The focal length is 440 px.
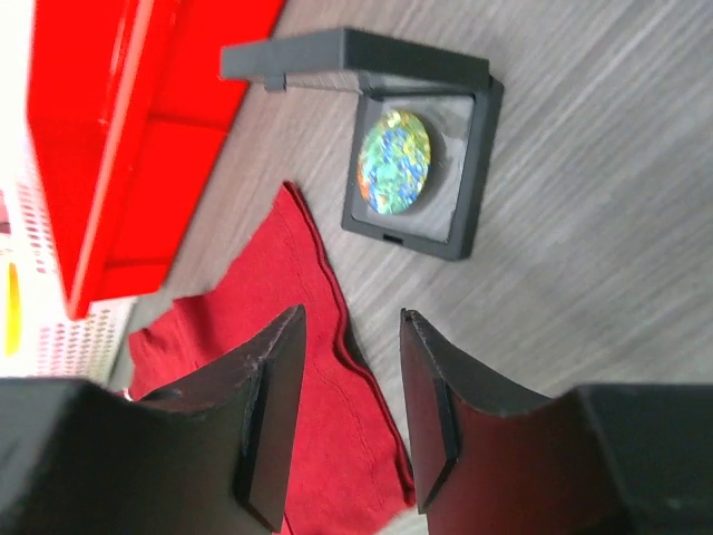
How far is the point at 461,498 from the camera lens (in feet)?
0.226

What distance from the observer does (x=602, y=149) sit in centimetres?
13.9

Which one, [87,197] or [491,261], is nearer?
[491,261]

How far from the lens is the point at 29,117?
47.7 centimetres

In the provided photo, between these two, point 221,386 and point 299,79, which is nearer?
point 221,386

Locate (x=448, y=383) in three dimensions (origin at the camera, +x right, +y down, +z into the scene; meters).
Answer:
(0.017, 0.022, 0.082)

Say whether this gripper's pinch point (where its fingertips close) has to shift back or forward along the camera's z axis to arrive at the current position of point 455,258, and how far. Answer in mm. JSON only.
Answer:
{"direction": "forward", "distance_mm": 20}

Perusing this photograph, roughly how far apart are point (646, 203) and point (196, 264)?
0.318 m

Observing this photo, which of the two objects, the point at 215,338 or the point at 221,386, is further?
the point at 215,338

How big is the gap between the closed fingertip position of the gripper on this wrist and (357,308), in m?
0.074

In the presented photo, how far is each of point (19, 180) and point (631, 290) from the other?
0.538 m

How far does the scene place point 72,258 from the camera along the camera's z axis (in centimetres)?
40.3

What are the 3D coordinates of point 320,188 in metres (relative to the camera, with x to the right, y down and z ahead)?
(-0.021, -0.043, 0.241)

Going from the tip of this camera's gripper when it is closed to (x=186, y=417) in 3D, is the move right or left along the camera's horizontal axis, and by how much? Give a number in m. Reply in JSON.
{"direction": "left", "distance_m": 0.016}

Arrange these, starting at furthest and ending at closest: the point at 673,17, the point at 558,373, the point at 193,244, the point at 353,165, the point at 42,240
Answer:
the point at 42,240 → the point at 193,244 → the point at 353,165 → the point at 558,373 → the point at 673,17

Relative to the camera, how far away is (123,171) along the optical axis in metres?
0.269

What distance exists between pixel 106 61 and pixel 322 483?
479 mm

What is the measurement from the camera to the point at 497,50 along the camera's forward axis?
16.3 centimetres

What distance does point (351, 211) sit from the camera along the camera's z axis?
209mm

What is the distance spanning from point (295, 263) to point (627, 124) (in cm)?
17.5

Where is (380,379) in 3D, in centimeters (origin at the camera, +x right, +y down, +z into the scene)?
(1.1, 5.5, 21.4)

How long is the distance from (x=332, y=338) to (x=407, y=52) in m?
0.141

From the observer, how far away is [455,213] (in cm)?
16.9

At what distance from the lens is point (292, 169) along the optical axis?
0.258 m

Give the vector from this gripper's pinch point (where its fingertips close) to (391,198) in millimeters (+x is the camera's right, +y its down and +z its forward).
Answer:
(17, -46, 33)

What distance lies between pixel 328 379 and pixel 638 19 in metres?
0.197

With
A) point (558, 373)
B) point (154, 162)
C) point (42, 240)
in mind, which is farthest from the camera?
point (42, 240)
